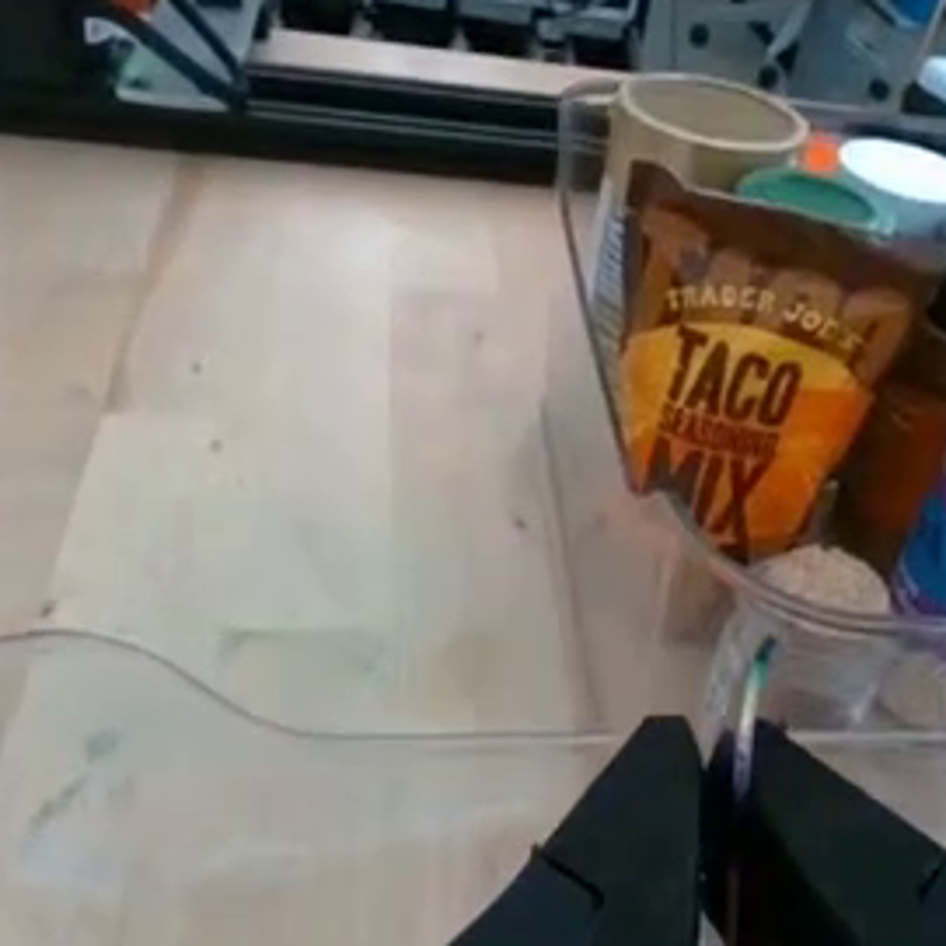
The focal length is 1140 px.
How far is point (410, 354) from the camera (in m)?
0.414
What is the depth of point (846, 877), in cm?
7.2
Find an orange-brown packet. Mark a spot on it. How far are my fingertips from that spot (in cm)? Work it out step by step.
Where the fingertips would meet: at (700, 764), depth ≈ 10.9 cm
Orange-brown packet: at (776, 301), depth ≈ 26.9 cm
Forward = object depth − fingertip depth = 26.9 − 10.9 = 16.0 cm
Right of the fingertips ≈ 3.4 cm
Down from the fingertips ≈ -8.2 cm
Distance = √(forward² + right² + down²) = √(16.0² + 3.4² + (-8.2)²) = 18.3 cm
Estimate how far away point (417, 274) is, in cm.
45.9
